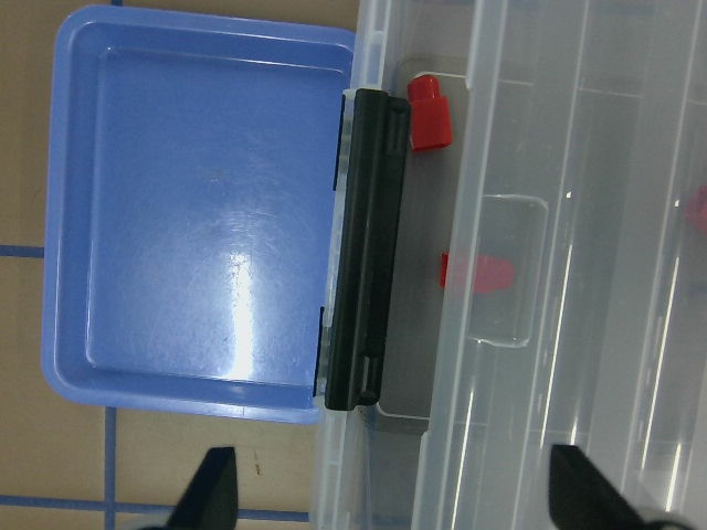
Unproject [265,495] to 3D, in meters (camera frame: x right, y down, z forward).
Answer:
(-0.086, 0.214, 0.474)

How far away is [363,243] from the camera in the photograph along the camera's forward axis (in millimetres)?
283

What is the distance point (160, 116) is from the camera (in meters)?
0.441

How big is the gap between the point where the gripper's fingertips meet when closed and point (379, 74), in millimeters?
199

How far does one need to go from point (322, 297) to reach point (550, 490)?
327mm

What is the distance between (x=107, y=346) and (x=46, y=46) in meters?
0.265

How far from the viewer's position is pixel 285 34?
1.356 feet

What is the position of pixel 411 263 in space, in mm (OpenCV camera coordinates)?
(48, -1, 455)

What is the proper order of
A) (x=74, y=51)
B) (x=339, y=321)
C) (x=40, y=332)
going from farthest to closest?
(x=40, y=332), (x=74, y=51), (x=339, y=321)

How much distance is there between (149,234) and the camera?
1.478ft

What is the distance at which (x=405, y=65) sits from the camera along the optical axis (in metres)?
0.440

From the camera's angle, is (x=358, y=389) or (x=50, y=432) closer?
(x=358, y=389)

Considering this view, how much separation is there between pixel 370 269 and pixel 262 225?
192 mm

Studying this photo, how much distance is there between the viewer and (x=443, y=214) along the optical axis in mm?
452

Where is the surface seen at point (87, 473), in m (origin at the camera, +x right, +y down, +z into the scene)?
(-0.250, 0.193, 0.471)

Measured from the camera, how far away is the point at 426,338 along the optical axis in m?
0.462

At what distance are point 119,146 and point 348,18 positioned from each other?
0.226 meters

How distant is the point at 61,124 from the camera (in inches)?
16.43

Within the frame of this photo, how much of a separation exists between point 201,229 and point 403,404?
9.47 inches

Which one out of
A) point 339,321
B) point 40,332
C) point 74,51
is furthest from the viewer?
point 40,332

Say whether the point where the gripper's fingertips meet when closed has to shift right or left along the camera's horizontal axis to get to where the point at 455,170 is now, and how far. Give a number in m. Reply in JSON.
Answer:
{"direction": "right", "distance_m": 0.074}

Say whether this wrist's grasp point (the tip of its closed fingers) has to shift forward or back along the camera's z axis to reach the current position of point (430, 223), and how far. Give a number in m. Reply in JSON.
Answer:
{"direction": "forward", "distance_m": 0.292}

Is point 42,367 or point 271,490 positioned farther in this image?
point 271,490

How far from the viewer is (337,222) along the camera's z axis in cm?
29.1

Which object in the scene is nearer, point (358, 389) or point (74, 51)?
point (358, 389)

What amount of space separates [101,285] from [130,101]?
0.164 meters

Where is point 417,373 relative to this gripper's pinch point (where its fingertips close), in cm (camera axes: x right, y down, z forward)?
(4.2, 4.1, 30.4)
